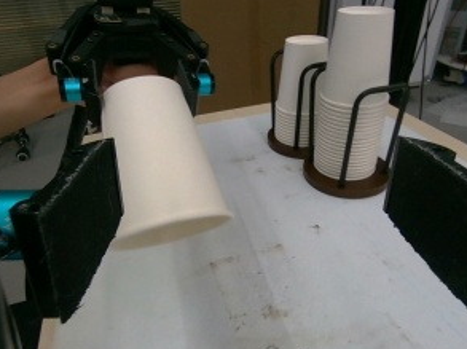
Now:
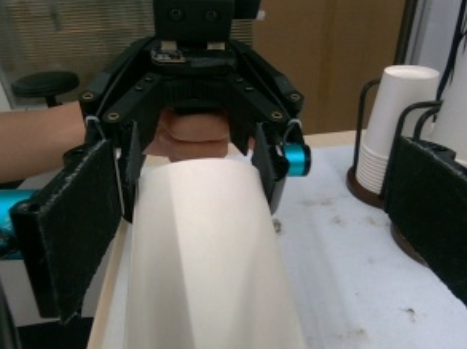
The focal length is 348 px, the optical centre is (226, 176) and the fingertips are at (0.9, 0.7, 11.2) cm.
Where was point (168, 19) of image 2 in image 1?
out of view
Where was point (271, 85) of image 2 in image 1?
[186, 37]
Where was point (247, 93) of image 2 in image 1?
[169, 43]
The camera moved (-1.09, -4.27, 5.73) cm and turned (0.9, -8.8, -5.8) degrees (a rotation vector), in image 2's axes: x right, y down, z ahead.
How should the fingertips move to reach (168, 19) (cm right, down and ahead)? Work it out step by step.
Same point in image 1: out of view, so can't triangulate
Estimated depth ≈ 19.2 cm
Right of the camera = (x - centre x) · depth / focal length = (168 - 226) · 19.2 / 348 = -3.2 cm
Down from the camera = (y - centre y) · depth / focal length = (19 - 176) · 19.2 / 348 = -8.7 cm
From the fingertips = (right, down, depth) - fingertips = (-3.2, -8.7, 19.2) - (0.9, 0.7, 11.2) = (-4.1, -9.4, 8.0) cm
Between the fingers? no
